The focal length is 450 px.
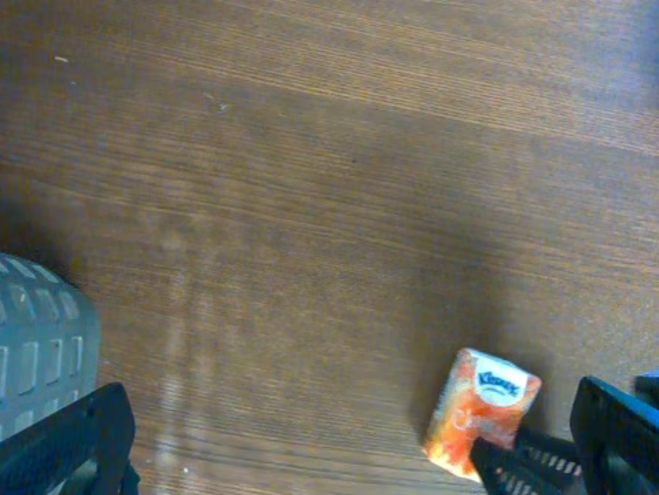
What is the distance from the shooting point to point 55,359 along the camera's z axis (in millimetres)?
255

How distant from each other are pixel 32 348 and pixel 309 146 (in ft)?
0.688

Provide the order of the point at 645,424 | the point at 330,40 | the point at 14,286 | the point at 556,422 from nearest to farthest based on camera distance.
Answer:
1. the point at 645,424
2. the point at 14,286
3. the point at 556,422
4. the point at 330,40

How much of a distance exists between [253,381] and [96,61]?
26.6 cm

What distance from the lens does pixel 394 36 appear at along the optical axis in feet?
1.110

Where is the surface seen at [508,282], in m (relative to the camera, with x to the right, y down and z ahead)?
(0.129, 0.025, 0.314)

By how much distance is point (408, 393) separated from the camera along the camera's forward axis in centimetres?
30.8

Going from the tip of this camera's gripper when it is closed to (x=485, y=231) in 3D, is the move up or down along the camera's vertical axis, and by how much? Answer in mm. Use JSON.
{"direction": "up", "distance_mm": 45}

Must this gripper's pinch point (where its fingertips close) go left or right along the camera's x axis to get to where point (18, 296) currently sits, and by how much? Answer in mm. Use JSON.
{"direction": "left", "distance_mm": 161}

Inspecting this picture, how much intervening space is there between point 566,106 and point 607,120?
0.108ft

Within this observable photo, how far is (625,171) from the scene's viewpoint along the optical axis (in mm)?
319

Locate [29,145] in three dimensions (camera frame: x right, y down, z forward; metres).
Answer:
(-0.221, -0.075, 0.339)

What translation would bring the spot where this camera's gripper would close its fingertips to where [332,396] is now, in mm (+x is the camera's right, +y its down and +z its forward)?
(-2, 70, 215)

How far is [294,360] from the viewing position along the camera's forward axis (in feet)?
1.030

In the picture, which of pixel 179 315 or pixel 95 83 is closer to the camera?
pixel 179 315

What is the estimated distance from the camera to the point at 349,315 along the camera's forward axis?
316 mm

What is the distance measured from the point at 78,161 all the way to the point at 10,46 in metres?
0.107

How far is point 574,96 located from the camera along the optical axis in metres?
0.327

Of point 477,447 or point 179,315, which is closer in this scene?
point 477,447

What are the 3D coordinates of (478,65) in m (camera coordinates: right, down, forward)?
(0.114, -0.139, 0.333)

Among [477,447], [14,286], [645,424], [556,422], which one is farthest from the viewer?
[556,422]

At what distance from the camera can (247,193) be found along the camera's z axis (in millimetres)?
329

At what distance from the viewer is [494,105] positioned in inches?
12.96

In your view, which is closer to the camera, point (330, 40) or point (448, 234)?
point (448, 234)

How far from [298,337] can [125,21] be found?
0.274 m

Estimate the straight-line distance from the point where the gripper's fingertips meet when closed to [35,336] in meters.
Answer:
0.211

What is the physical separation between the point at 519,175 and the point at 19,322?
1.054 feet
